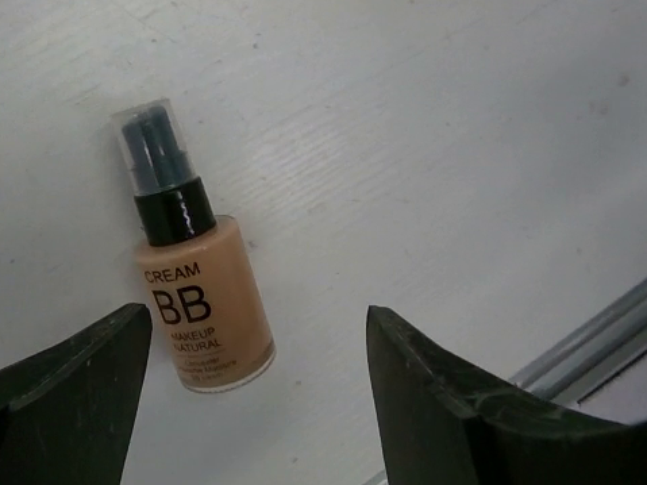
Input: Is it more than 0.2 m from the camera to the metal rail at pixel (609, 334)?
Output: Yes.
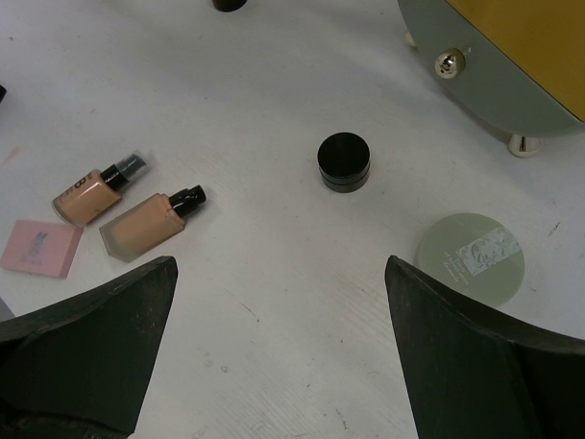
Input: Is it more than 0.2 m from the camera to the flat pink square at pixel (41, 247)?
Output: Yes.
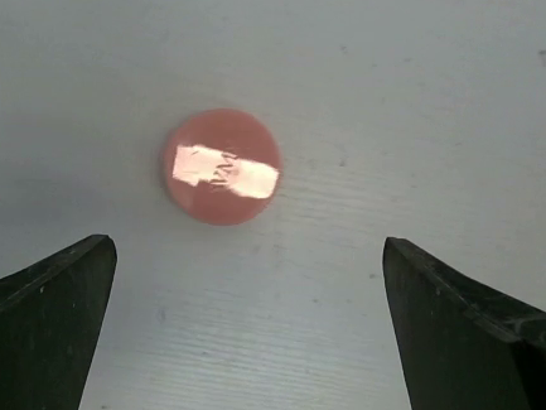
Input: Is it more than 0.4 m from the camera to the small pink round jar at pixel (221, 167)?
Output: No.
